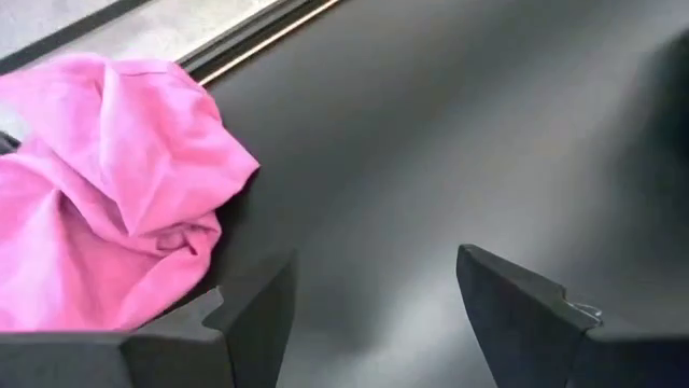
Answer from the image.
Compute the depth of the magenta towel @ (109, 194) in camera coordinates. Answer: 9.3in
Is the magenta towel @ (109, 194) left or right of the robot hand? Answer: Left
